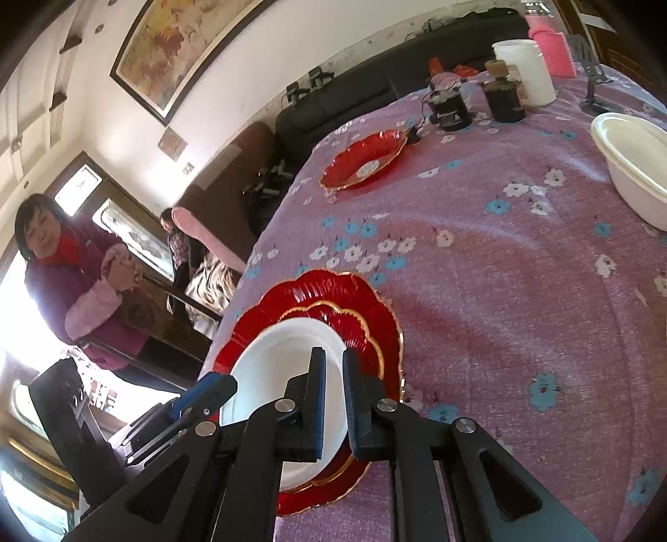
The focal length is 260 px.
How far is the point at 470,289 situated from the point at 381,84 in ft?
4.641

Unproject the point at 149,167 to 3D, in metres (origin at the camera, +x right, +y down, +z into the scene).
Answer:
(-1.994, -1.334, 2.079)

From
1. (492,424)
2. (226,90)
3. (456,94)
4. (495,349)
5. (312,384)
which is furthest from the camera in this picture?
(226,90)

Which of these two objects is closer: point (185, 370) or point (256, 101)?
point (185, 370)

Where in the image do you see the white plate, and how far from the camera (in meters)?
[284, 363], 0.196 meters

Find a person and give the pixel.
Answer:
(79, 284)

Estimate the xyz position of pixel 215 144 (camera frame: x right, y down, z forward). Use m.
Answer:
(-0.997, -1.255, 1.826)

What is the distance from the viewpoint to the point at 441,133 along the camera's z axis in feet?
1.049

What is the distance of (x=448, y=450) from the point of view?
61 millimetres

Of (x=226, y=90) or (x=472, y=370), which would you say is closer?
(x=472, y=370)

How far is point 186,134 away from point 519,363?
2.575 meters

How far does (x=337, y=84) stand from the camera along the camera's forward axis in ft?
3.777

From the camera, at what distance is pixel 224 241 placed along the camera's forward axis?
1296 mm

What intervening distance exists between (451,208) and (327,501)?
0.266 metres

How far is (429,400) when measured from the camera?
5.97 inches

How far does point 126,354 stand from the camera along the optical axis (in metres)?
0.641

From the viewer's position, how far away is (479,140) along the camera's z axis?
0.849ft

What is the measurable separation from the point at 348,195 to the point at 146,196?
3317 millimetres

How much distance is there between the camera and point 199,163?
2.019 m
